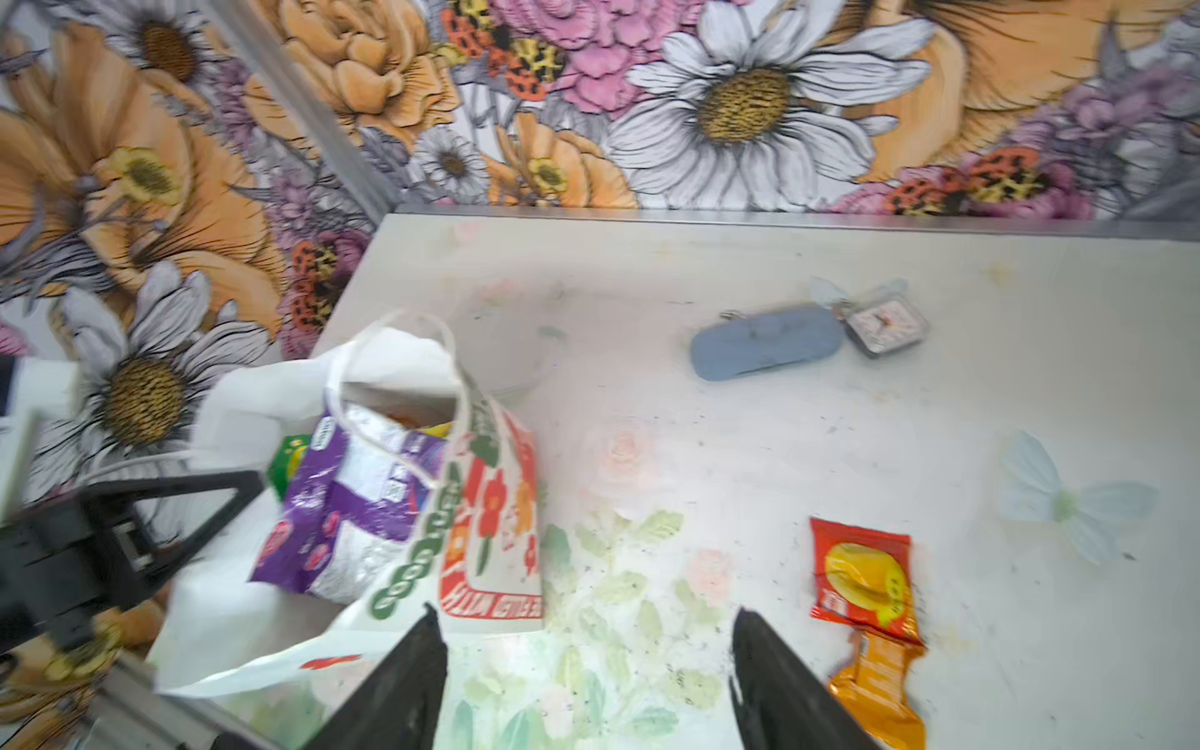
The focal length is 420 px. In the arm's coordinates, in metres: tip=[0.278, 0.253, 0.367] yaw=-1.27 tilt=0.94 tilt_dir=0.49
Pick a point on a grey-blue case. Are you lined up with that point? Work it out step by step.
Grey-blue case: pixel (767, 342)
Going straight down, the gripper lands at: (675, 617)
Offset right in the image ≈ 0.124 m
Offset up in the image ≈ 0.252 m
Image right, in the arm's axes = (cos(yaw), sin(yaw)) = (cos(-1.27), sin(-1.27)) = (0.296, -0.955)
Image up, in the arm's axes = (-sin(yaw), cos(yaw)) = (0.955, 0.296)
Move = offset right · image right + offset up · image up = 0.124 · (0.296, -0.955) + 0.252 · (0.955, 0.296) = (0.277, -0.044) m
New position = tip + move = (0.278, 0.253) + (0.277, -0.044) = (0.555, 0.209) m
Distance to move = √(0.277² + (-0.044)²) = 0.280 m
Lined up (within 0.02 m)? 0.280 ≥ 0.02, so no
